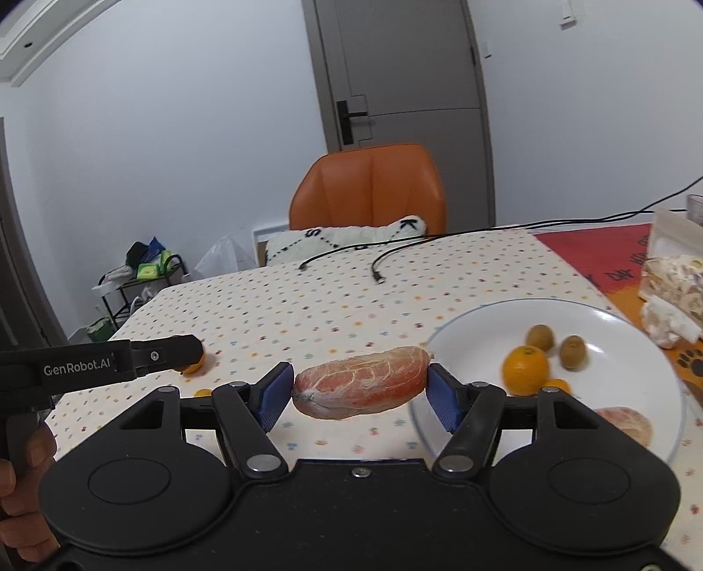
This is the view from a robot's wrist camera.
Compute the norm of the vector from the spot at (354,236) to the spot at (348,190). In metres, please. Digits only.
0.17
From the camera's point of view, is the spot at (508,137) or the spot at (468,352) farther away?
spot at (508,137)
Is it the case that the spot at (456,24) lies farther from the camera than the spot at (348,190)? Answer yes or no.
yes
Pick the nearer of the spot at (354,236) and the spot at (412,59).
spot at (354,236)
